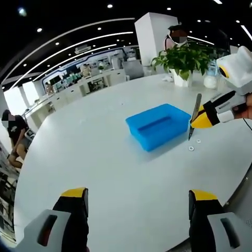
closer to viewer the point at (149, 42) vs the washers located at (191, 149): washers located at (191, 149)
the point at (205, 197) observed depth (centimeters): 6.2
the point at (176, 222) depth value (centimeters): 12.7
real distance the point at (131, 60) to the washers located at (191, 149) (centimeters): 289.5
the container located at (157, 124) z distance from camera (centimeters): 36.8
